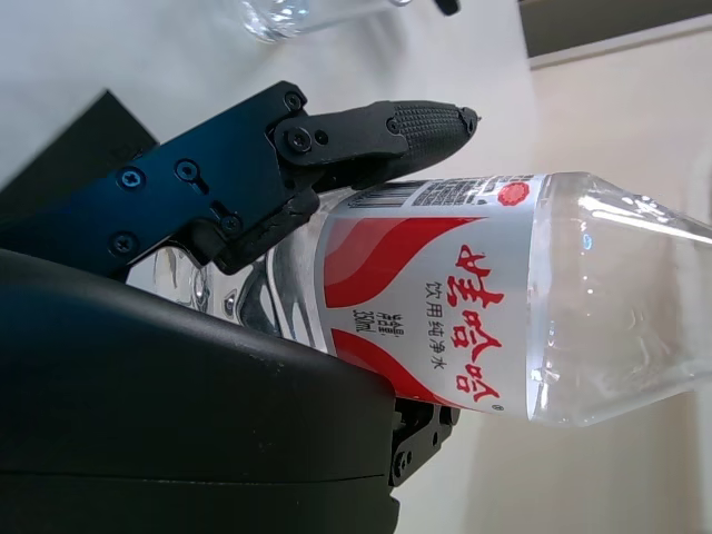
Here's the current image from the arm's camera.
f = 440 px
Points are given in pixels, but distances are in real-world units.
(1) how far the point at (119, 136) from the point at (124, 406)
Solution: 173 millimeters
(2) How far is the point at (422, 283) from where the picture was taken?
Solution: 84 millimeters
(3) i need the depth for the point at (178, 145)
Solution: 76 millimeters
